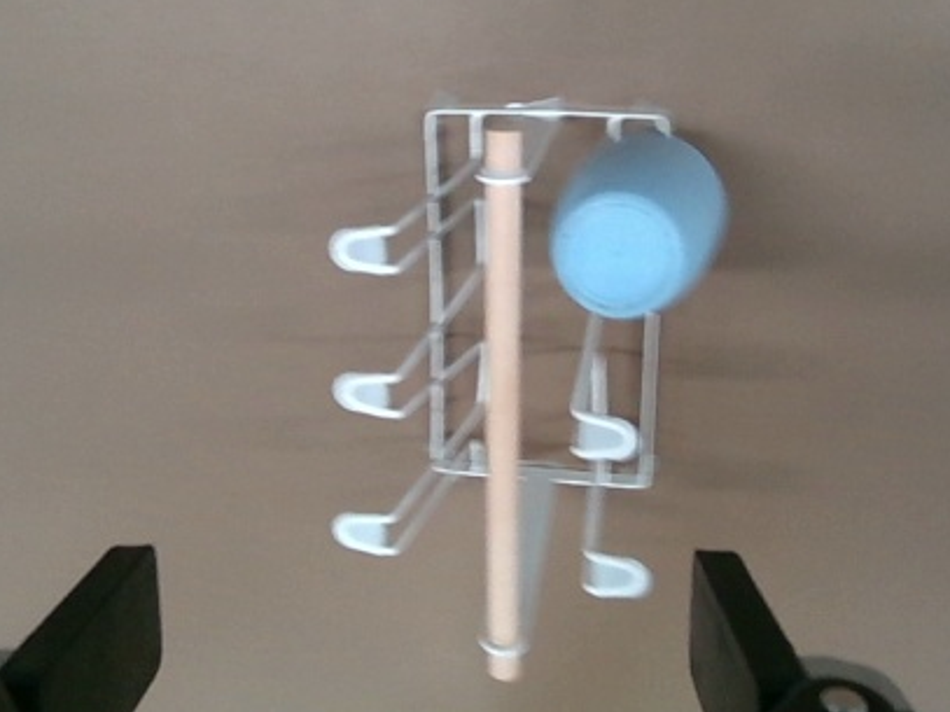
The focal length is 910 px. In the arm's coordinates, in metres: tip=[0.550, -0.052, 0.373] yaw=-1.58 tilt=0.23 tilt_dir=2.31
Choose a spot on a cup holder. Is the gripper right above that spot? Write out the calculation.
Cup holder: pixel (505, 299)
Spot straight below the gripper: (571, 213)
Gap right in the picture ≈ -0.014 m
Gap up in the picture ≈ -0.001 m
Picture right, in the arm's axes = (cos(yaw), sin(yaw)) = (cos(-1.58), sin(-1.58)) = (-0.009, -1.000)
Picture up, in the arm's axes = (-sin(yaw), cos(yaw)) = (1.000, -0.009)
Move = gap right × picture right + gap up × picture up = -0.014 × (-0.009, -1.000) + (-0.001) × (1.000, -0.009) = (-0.001, 0.014) m
Target = tip + move = (0.550, -0.052) + (-0.001, 0.014) = (0.549, -0.038) m
Distance to move = √((-0.001)² + 0.014²) = 0.014 m
Lined up (within 0.02 m)? 0.014 < 0.02, so yes
